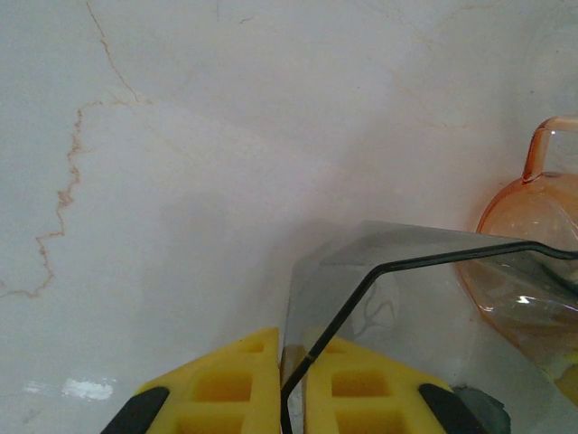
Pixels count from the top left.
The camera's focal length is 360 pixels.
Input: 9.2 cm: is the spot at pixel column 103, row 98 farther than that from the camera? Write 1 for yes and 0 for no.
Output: 1
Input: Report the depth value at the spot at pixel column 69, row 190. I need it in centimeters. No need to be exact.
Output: Depth: 16 cm.
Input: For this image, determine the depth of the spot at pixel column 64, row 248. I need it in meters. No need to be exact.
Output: Maybe 0.16 m.
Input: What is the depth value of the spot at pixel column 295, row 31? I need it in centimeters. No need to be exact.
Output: 19 cm from the camera.
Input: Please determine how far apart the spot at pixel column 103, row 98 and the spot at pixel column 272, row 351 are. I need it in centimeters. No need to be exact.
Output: Looks like 14 cm.
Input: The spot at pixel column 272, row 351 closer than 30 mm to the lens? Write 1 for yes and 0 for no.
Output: 0
